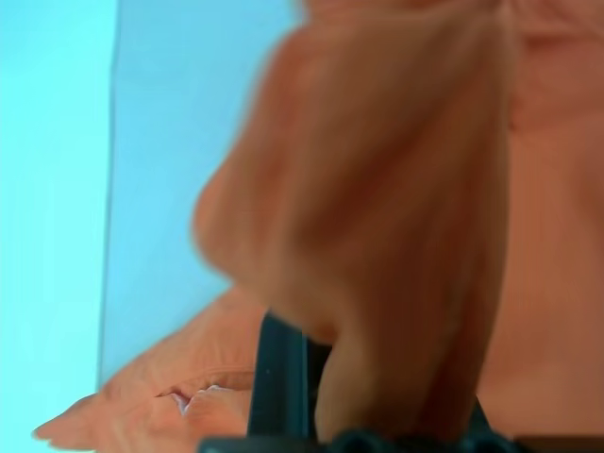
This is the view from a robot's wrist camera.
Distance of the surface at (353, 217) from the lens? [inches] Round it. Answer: about 3 in
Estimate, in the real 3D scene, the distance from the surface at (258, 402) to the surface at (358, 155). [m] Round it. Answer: about 0.07 m
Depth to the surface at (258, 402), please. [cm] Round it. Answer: about 7 cm
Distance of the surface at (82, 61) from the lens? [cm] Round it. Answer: about 40 cm
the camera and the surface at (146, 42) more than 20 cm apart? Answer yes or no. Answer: yes
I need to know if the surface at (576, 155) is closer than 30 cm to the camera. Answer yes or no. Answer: yes
